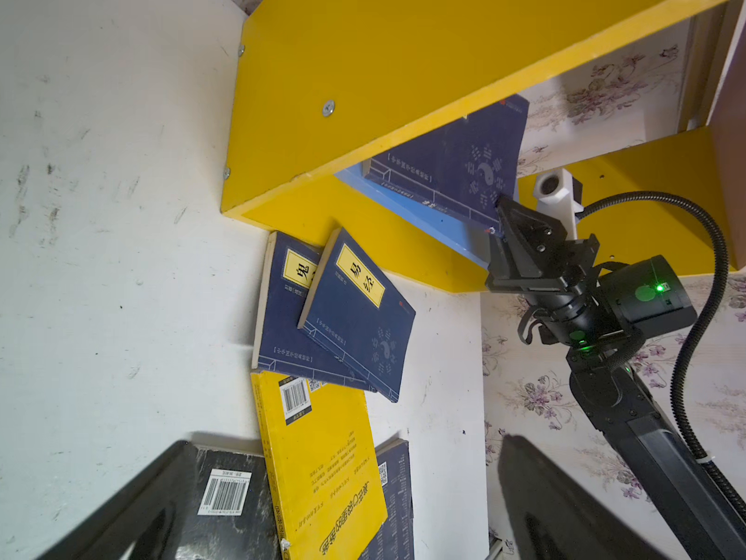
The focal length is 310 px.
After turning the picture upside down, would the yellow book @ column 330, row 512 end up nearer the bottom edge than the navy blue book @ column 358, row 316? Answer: No
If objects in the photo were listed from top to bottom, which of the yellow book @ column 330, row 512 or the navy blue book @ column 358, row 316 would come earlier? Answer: The navy blue book
